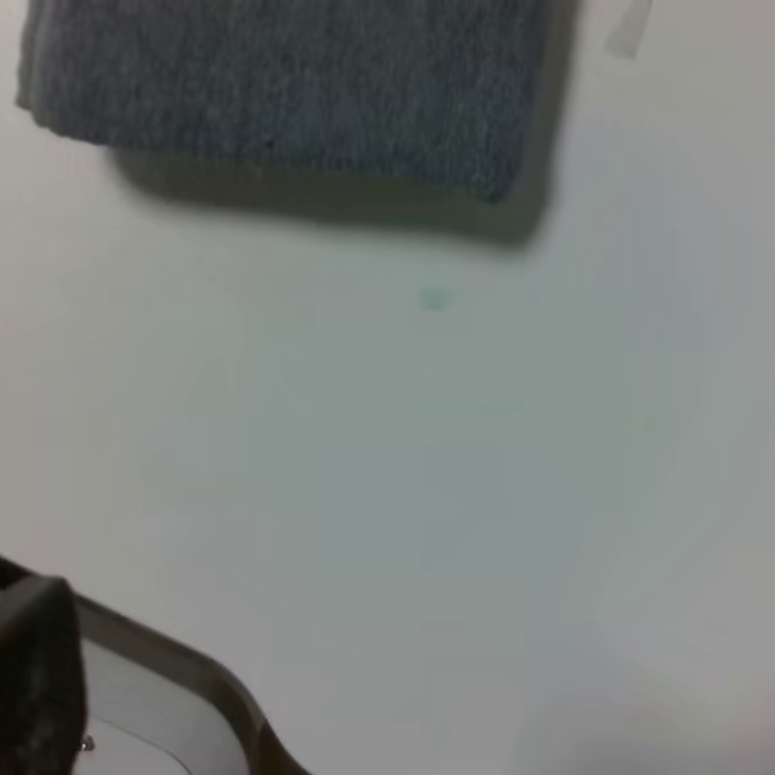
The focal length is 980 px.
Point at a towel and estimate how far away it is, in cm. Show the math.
Location: (414, 89)
Edges: (18, 100), (533, 100)
Size in pixels = 533 − 18 = 515 px
Real size ≈ 16.4 cm
Distance = focal length × real size ÷ size in pixels = 980 × 16.4 ÷ 515 = 31.2 cm
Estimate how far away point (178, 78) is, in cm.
30.9
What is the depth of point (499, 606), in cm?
37.0
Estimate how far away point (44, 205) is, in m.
0.344
